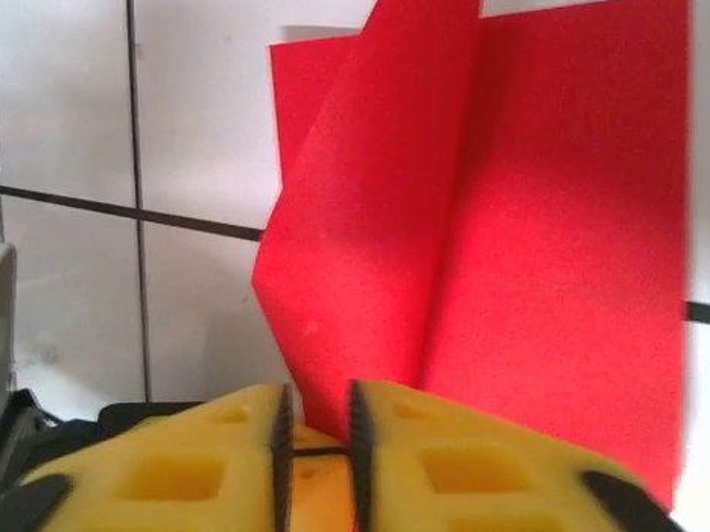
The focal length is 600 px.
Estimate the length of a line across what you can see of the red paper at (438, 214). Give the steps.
Physical size ≈ 8.2 cm
Edges: (278, 201), (684, 234)
Size in pixels = √((684 − 278)² + (234 − 201)²) = 407 px
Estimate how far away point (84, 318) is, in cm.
24.0
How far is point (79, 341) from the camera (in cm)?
24.5
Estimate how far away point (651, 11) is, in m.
0.112
